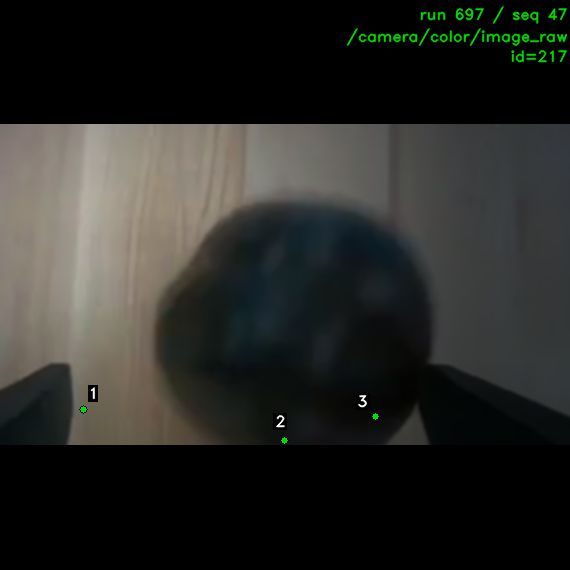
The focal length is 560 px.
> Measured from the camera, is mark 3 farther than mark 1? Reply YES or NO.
NO
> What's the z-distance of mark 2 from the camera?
11 cm
